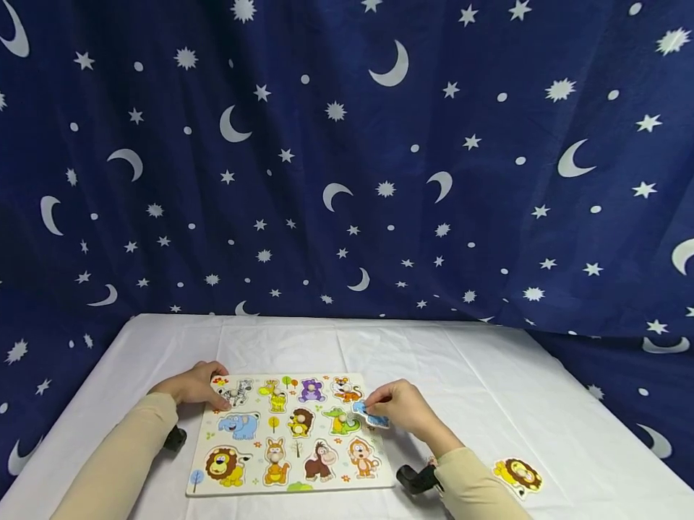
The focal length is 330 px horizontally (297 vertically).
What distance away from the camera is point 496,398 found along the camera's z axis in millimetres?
687

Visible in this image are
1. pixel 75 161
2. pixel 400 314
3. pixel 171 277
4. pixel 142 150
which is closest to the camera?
pixel 75 161

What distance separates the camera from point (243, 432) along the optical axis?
0.527 metres

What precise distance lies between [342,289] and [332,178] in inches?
12.23

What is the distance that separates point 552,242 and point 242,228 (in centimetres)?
60.1

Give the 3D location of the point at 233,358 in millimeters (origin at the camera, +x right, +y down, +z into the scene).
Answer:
(-237, 229, 672)

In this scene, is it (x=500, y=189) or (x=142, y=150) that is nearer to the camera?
(x=142, y=150)

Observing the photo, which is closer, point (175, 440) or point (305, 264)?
point (175, 440)

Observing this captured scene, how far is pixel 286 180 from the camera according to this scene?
0.625 m

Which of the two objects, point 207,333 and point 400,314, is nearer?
point 207,333

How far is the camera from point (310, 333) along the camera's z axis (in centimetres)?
79.7

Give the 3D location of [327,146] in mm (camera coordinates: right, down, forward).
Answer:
(-35, -222, 585)

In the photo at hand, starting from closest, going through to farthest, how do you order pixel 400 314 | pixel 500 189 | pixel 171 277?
pixel 500 189 < pixel 171 277 < pixel 400 314

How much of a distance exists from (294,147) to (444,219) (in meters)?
0.338

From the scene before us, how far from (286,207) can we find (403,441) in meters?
0.512

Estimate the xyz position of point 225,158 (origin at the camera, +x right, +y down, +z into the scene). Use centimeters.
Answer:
(-22.7, -21.1, 60.1)

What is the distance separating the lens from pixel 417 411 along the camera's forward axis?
491 millimetres

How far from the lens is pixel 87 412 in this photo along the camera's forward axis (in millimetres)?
500

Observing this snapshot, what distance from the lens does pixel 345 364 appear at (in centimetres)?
71.0

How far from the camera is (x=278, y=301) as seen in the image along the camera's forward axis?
804mm

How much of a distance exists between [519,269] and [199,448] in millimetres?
686

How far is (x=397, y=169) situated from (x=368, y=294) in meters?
0.346

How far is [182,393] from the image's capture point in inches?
19.17
